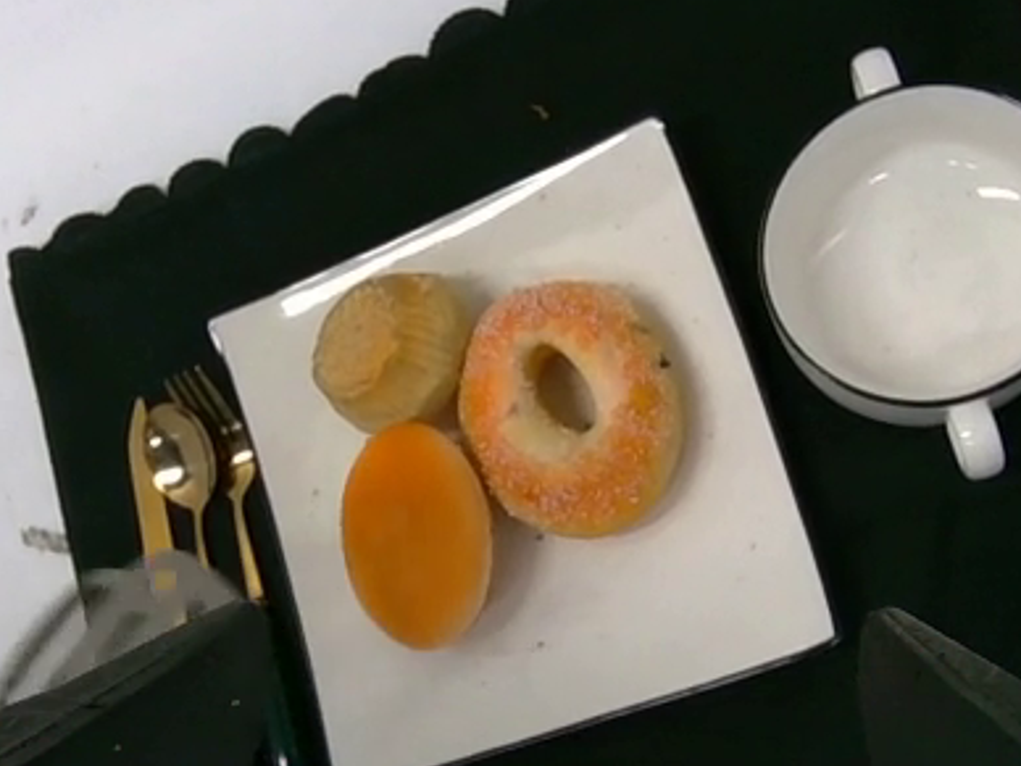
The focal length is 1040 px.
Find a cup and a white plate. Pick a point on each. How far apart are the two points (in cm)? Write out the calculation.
Cup: pixel (930, 227), depth ≈ 37.0 cm
White plate: pixel (696, 598), depth ≈ 38.4 cm
Difference in the image plane ≈ 15.8 cm
Depth difference = 38.4 − 37.0 = 1.4 cm
Straight-line distance = √(difference in the image plane² + depth difference²) = √(15.8² + 1.4²) = 15.9 cm
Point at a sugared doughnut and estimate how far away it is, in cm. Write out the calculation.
Pixel: (567, 480)
Edge pixels: (571, 282), (571, 535)
Size in pixels = 535 − 282 = 253 px
Actual size ≈ 9.3 cm
Distance from the camera = focal length × actual size / size in pixels = 1040 × 9.3 / 253 = 38.2 cm
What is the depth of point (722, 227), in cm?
39.9
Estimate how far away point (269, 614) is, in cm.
44.8
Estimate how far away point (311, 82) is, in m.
0.473
